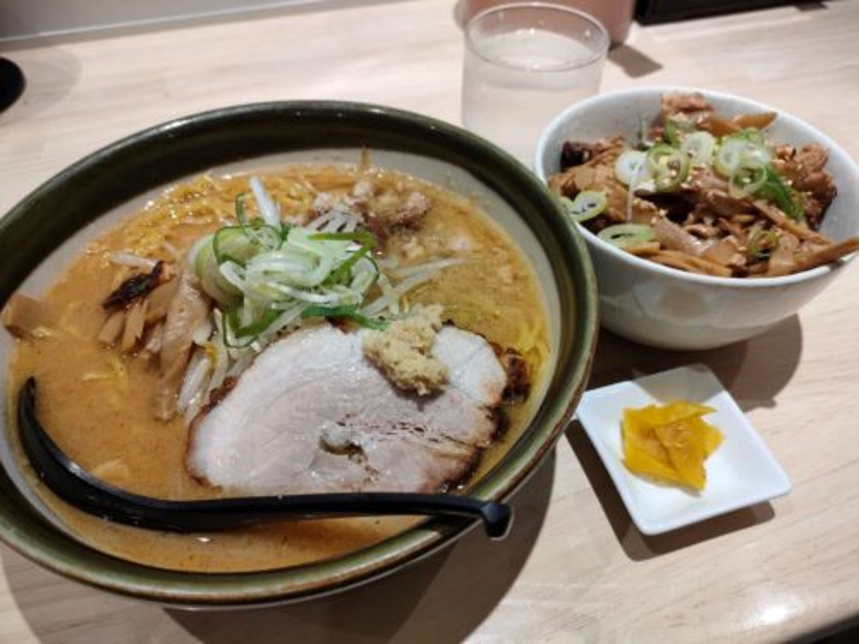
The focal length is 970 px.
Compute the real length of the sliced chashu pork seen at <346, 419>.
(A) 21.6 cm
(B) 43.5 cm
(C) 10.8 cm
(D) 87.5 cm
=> C
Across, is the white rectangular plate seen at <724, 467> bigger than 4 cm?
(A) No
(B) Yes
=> B
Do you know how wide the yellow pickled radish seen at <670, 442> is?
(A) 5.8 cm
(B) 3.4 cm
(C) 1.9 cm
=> B
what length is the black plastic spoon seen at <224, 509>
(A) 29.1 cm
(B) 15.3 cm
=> B
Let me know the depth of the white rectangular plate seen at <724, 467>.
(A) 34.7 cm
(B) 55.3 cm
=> A
